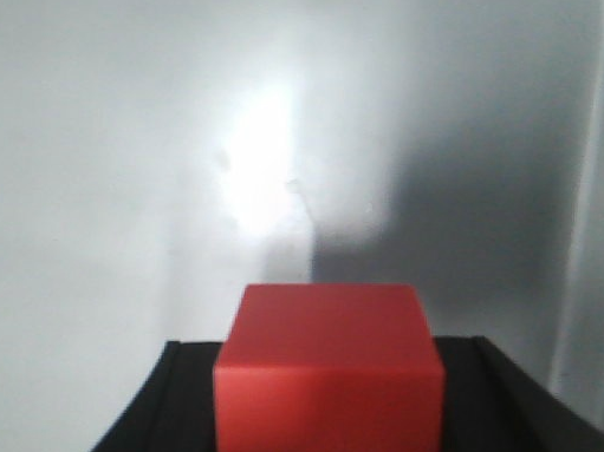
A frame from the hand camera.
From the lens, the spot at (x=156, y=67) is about 17.6 cm away.
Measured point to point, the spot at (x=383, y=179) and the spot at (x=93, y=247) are 9.4 cm apart.
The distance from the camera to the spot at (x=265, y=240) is 18.2 cm.
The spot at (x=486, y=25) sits 16.2 cm from the camera.
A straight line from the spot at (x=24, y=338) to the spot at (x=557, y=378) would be 17.0 cm long.
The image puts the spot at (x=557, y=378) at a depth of 17.6 cm.
